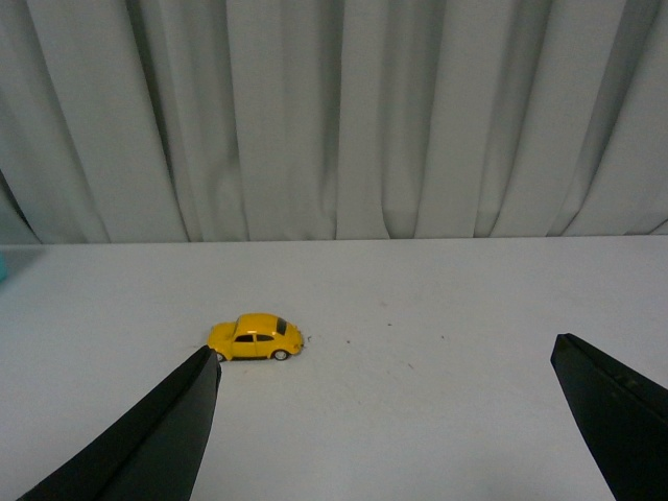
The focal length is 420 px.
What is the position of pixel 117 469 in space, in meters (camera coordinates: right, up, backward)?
(-0.035, -0.035, -0.067)

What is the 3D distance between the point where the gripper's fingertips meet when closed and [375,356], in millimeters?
379

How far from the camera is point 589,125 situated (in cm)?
57.8

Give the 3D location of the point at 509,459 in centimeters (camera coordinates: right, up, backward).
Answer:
(15.3, -17.8, -35.9)

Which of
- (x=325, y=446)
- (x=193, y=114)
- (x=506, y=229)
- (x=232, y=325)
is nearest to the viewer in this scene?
(x=325, y=446)

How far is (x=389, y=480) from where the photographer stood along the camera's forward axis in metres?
0.34

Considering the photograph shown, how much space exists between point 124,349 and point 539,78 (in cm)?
61.0

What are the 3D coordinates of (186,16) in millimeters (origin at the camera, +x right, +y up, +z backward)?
(-175, 283, -486)

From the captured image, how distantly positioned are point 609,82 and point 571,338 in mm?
603

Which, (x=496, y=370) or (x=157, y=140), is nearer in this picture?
(x=496, y=370)

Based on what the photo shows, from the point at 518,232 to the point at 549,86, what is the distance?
22.1cm

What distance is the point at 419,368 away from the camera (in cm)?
45.0

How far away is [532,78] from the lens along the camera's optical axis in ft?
1.76

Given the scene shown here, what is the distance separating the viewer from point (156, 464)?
0.250 feet

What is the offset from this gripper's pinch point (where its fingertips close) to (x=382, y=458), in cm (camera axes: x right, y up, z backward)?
(3.4, -15.5, -26.1)

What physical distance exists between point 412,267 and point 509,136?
234mm

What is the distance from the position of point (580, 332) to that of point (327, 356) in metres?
0.31

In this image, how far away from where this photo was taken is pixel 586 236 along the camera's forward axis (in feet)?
2.35

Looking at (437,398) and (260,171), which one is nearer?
(437,398)

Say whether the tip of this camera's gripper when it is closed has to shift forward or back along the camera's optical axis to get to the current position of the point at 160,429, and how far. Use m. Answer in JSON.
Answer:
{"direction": "back", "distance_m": 0.023}

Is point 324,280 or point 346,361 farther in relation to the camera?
point 324,280

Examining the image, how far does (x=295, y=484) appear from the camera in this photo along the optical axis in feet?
1.12

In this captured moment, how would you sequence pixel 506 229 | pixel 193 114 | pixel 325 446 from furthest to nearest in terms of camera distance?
pixel 506 229
pixel 193 114
pixel 325 446

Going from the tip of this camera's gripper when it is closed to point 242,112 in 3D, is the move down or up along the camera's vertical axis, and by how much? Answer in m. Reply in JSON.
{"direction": "up", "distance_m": 0.211}

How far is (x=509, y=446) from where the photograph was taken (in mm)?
370

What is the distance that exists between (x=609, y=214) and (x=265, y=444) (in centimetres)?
60.6

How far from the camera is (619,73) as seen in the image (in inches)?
21.08
